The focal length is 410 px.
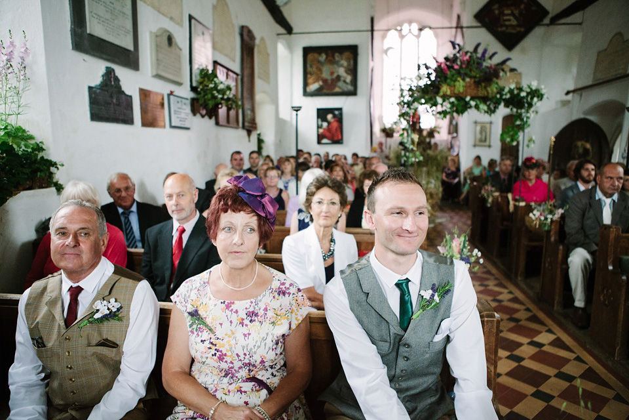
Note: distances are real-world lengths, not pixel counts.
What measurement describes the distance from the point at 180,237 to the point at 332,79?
11.8m

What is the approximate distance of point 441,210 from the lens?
38.9ft

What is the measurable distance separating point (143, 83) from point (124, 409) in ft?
13.2

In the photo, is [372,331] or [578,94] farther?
[578,94]

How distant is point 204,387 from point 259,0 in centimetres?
998

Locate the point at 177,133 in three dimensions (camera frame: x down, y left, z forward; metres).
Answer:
(-1.07, 1.92, 5.70)

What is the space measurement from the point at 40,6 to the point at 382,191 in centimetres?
323

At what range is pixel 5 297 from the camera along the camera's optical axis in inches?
81.0

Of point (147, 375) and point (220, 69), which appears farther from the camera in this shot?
point (220, 69)

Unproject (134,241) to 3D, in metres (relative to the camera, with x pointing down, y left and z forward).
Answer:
(0.31, 1.75, 3.96)

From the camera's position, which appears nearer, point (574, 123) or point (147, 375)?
point (147, 375)

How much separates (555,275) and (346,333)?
355 cm

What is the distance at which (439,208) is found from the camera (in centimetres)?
1228

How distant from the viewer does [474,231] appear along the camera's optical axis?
776 centimetres

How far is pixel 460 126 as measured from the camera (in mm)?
14219

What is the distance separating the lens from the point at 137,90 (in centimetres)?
466

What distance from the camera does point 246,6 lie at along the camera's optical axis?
8.77 meters

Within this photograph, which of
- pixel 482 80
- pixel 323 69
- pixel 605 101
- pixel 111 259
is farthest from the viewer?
pixel 323 69

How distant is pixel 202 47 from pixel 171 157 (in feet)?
6.51

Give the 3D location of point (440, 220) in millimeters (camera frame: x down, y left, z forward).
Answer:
(250, -3109, 10047)

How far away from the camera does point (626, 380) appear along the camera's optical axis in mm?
2902

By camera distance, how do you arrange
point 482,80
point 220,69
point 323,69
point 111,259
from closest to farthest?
point 111,259
point 482,80
point 220,69
point 323,69

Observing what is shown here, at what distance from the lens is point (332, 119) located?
13.8 metres
